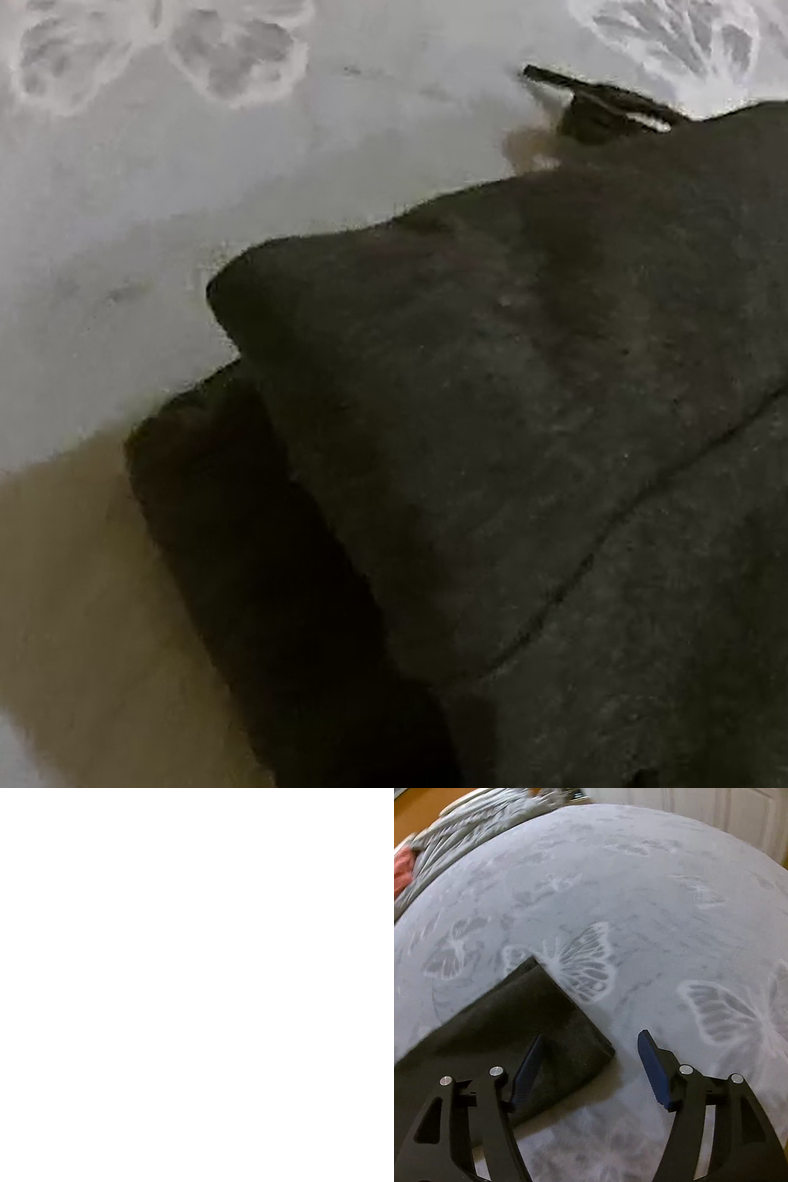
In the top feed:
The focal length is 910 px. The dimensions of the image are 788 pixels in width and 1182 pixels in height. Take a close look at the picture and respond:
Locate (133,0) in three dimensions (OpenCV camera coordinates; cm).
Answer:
(-5.3, -8.1, 16.7)

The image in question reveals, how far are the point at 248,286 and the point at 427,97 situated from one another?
87mm

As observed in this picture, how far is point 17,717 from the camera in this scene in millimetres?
107

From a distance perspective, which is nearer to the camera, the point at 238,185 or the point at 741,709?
the point at 741,709

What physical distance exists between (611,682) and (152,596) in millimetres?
64

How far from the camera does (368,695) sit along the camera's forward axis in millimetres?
119

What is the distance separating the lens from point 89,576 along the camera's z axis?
0.118m

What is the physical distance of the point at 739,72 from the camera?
0.240m

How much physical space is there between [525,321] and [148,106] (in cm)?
8.2

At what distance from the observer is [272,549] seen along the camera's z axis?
0.124 meters

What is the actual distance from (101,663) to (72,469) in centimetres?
2.7

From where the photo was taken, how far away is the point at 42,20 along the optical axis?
0.514 ft

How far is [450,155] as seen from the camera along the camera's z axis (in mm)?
176

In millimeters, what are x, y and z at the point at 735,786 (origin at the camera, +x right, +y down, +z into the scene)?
(52, 59, 123)

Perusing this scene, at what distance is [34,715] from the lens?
10.8 centimetres

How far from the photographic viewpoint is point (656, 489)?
4.73 inches

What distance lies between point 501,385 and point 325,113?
0.081m

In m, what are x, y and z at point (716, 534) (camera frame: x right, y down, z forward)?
(0.047, 0.020, 0.127)

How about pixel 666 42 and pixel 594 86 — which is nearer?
pixel 594 86

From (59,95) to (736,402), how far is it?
0.125 meters

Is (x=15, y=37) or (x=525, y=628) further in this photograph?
(x=15, y=37)

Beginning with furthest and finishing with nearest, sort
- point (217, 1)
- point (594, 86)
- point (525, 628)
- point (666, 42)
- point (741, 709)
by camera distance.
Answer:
point (666, 42)
point (594, 86)
point (217, 1)
point (741, 709)
point (525, 628)

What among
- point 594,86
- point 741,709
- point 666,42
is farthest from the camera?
point 666,42
